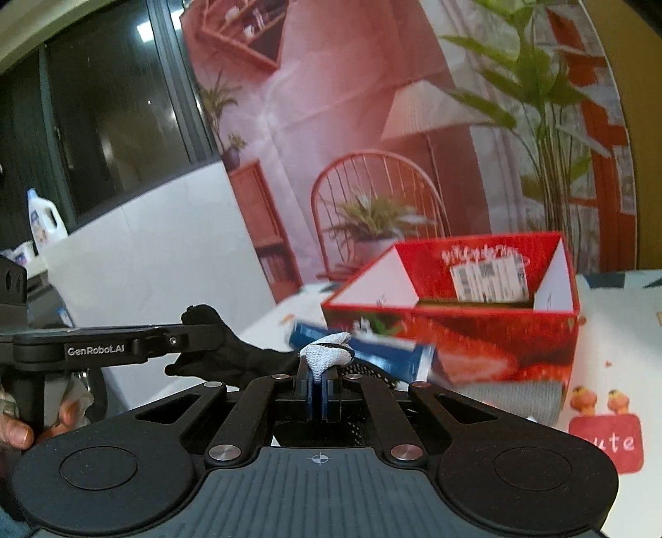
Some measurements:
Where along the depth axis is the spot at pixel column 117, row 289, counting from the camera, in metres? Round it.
1.29

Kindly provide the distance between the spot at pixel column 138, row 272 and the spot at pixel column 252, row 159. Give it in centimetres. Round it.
78

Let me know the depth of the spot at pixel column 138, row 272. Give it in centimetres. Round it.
130

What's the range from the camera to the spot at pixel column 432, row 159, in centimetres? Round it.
69

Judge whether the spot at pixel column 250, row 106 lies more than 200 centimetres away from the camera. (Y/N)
N

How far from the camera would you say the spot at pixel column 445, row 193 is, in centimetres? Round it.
72

